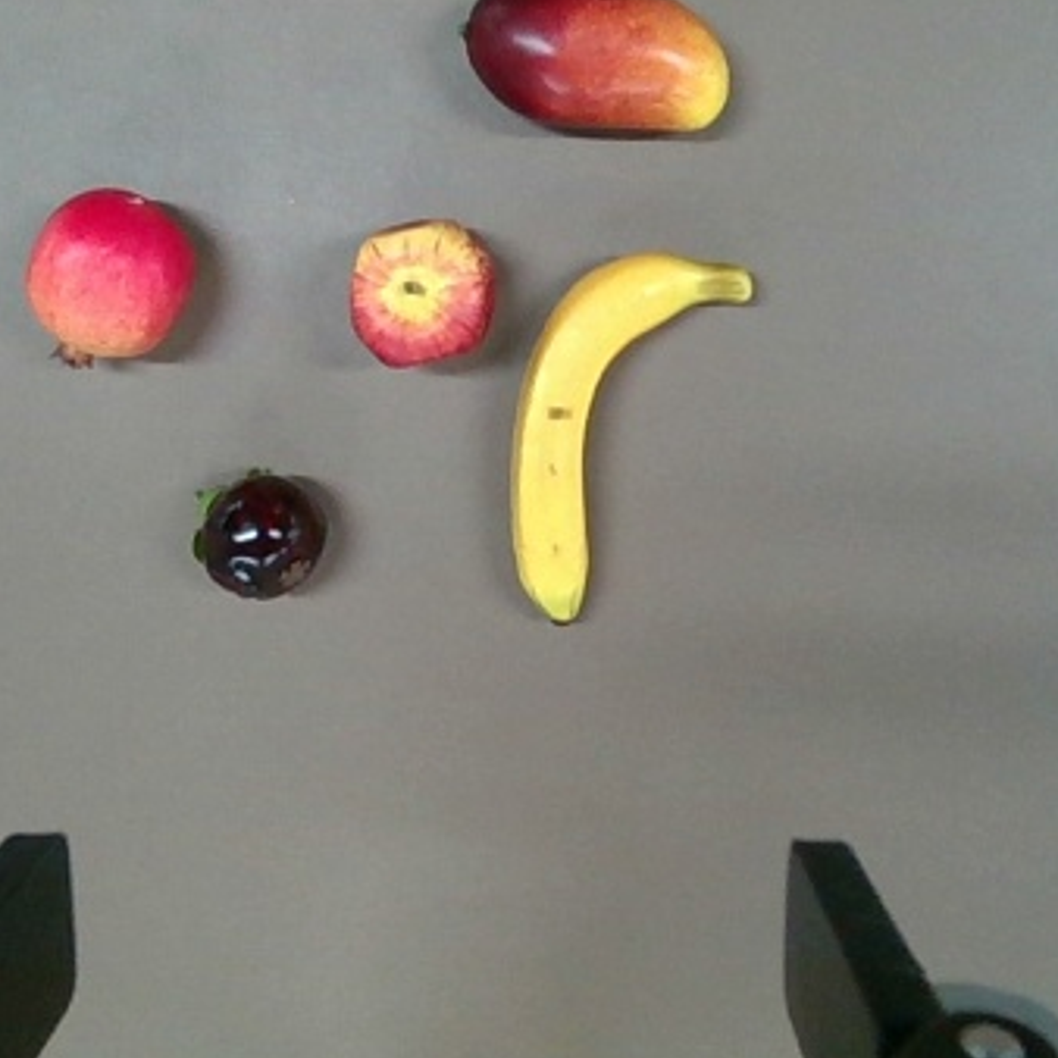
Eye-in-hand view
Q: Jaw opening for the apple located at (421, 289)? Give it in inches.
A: 2.5in
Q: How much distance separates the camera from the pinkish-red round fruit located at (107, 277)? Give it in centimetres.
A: 54.5cm
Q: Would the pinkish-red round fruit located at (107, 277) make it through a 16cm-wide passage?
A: yes
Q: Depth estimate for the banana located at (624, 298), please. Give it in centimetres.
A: 56.3cm
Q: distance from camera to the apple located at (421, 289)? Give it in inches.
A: 21.3in
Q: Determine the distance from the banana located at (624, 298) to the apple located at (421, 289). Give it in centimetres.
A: 9.5cm
